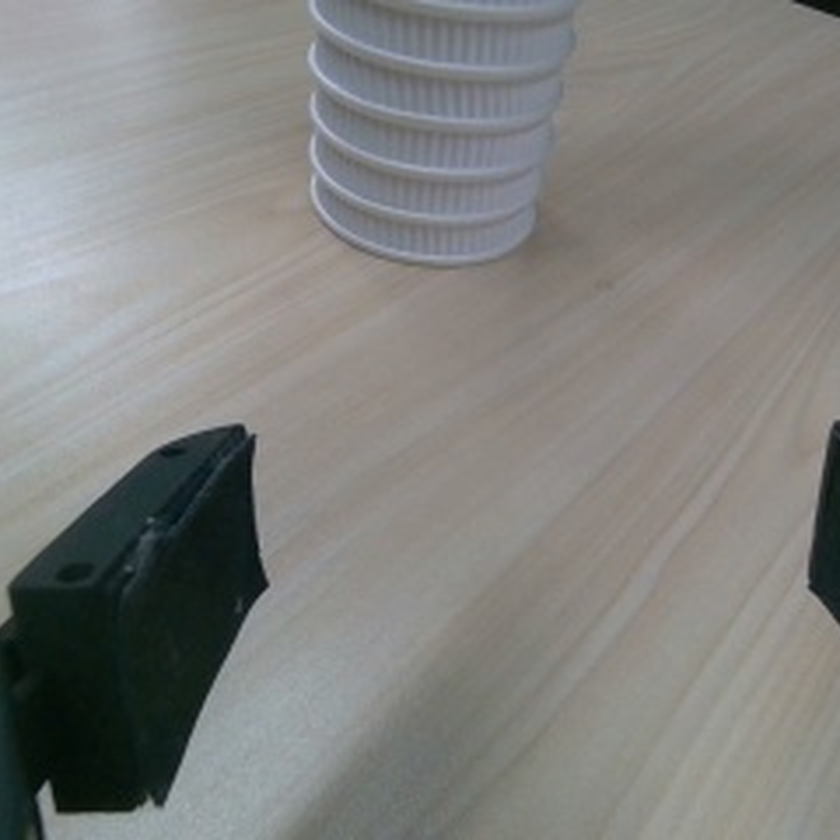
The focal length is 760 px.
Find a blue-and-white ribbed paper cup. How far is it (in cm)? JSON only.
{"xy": [432, 68], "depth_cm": 19.8}
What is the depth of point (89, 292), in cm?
21.4
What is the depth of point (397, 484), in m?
0.181
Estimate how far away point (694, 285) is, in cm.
25.6
